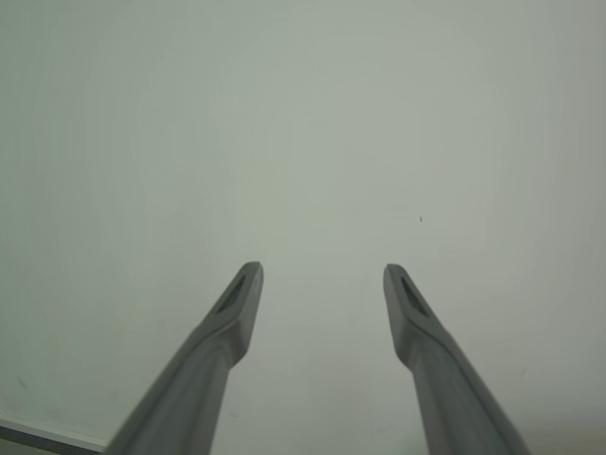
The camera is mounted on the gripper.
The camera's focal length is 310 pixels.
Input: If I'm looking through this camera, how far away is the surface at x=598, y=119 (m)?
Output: Estimated at 0.39m.
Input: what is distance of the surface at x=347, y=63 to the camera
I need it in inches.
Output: 18in, roughly.
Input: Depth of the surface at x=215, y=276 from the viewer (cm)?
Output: The camera is 56cm from the surface at x=215, y=276.
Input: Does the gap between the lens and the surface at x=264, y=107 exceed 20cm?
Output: yes
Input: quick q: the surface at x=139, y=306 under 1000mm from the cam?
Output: yes
